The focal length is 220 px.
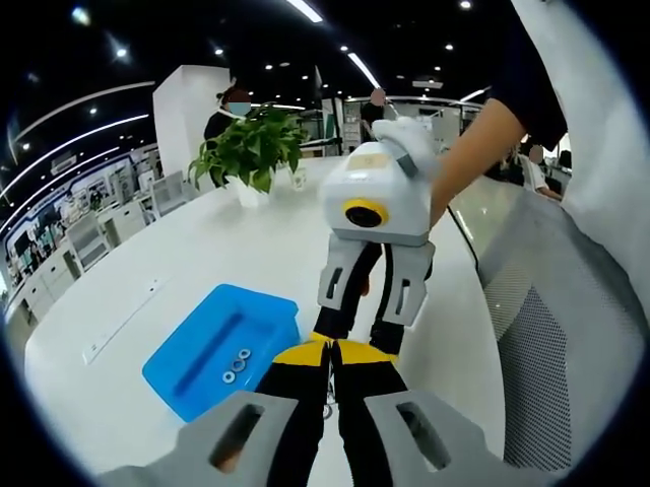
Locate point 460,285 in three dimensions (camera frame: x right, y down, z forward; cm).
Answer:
(19.9, 6.3, 27.8)

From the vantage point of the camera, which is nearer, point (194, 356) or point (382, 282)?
point (194, 356)

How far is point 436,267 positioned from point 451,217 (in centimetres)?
23.4

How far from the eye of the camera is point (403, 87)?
14.262 ft

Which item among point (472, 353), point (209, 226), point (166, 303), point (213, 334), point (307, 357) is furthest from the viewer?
point (209, 226)

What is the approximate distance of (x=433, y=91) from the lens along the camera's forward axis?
418.5cm

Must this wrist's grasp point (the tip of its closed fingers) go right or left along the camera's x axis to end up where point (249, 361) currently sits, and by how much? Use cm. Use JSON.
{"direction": "left", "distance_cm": 9.4}

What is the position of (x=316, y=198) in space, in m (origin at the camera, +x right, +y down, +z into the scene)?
(-0.043, -0.150, 0.695)

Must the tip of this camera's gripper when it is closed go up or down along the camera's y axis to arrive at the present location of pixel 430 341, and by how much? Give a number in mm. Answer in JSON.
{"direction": "down", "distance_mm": 53}

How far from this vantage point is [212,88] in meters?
2.390

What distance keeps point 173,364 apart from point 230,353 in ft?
0.248

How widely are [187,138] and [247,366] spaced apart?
3.250m

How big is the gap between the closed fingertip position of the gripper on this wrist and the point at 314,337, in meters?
0.048

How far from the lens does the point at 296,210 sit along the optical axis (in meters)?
0.617

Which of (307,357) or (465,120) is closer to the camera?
(307,357)

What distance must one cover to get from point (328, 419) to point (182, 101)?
3501mm

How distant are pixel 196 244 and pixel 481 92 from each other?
677.9 centimetres

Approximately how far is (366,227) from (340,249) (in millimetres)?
44

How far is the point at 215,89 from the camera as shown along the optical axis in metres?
2.451

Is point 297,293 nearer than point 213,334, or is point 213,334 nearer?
point 213,334

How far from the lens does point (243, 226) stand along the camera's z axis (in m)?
0.556

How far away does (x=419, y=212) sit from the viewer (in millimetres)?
124

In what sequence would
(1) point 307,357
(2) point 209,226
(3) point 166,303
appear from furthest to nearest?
(2) point 209,226 > (3) point 166,303 > (1) point 307,357

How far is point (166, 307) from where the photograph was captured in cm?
28.3

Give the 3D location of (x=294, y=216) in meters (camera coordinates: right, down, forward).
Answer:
(-0.097, -0.075, 0.576)

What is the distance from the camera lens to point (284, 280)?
33.7cm

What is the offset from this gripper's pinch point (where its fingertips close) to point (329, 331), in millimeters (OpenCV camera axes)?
(-3, 8, 39)
